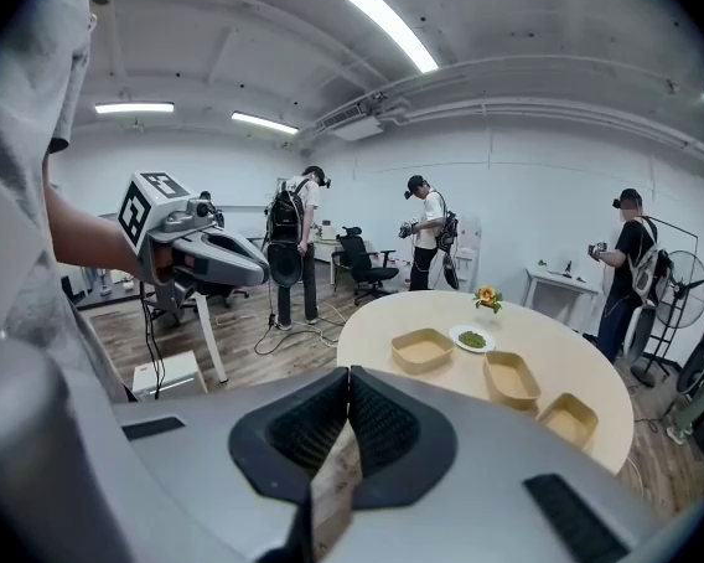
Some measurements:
The camera is separated from pixel [443, 253] by 2.79 metres.
The camera's distance to pixel [241, 185] comes out to 3.67 metres.
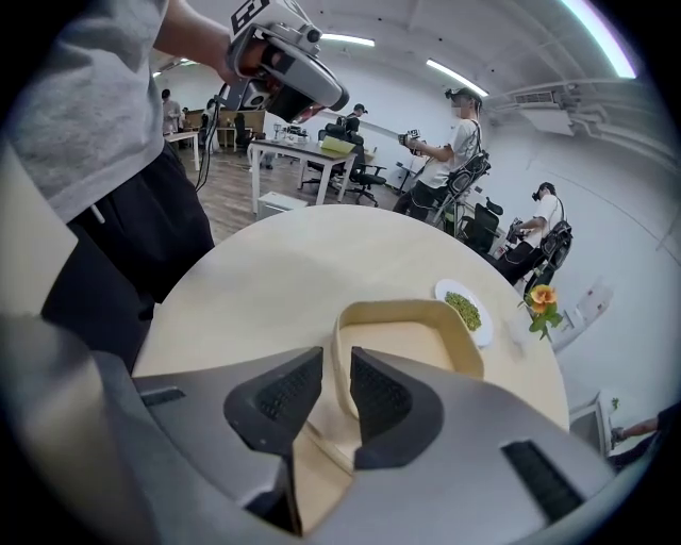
The camera is separated from pixel [222, 391] by 0.04 metres.
The camera's distance to pixel [321, 190] comes out to 1.34 metres.
